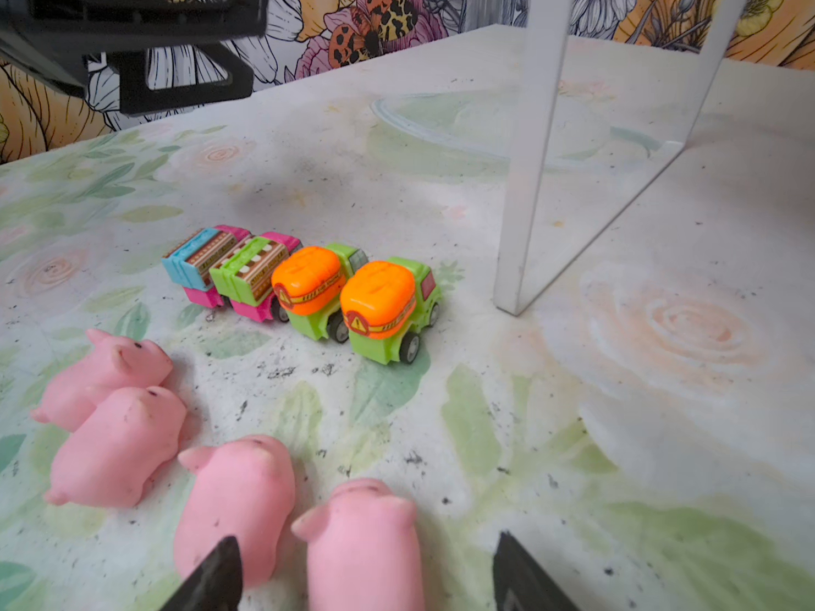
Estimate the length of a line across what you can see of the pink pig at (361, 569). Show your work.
Actual size ≈ 2.9 cm
Opposite edges: (307, 574), (421, 564)
Apparent size = √((421 − 307)² + (574 − 564)²) = 114 px
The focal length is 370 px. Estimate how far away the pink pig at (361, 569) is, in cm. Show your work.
Depth = focal length × actual size / apparent size = 370 × 2.9 / 114 = 9.4 cm
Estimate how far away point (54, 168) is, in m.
0.40
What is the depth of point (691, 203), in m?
0.21
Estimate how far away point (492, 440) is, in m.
0.14
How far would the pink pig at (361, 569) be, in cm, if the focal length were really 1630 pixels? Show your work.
Depth = focal length × actual size / apparent size = 1630 × 2.9 / 114 = 41.5 cm
